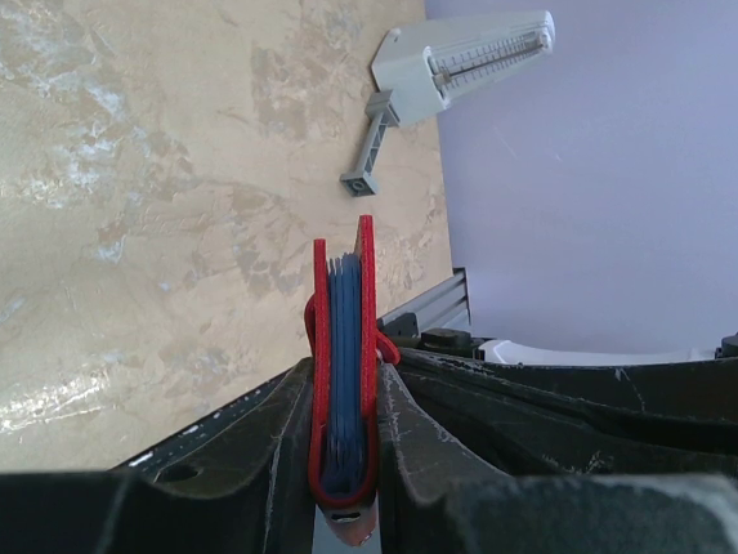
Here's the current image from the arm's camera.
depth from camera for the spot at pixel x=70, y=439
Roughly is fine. about 12 inches
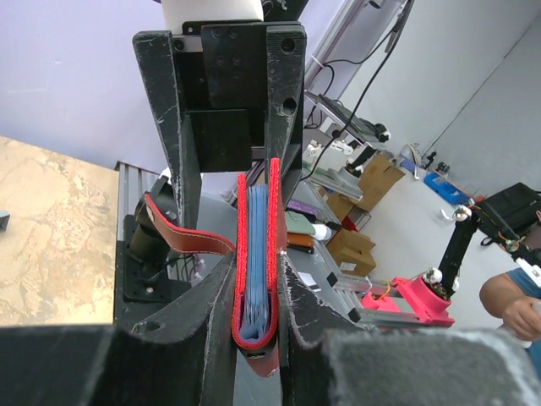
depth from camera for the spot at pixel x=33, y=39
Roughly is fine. about 22 inches
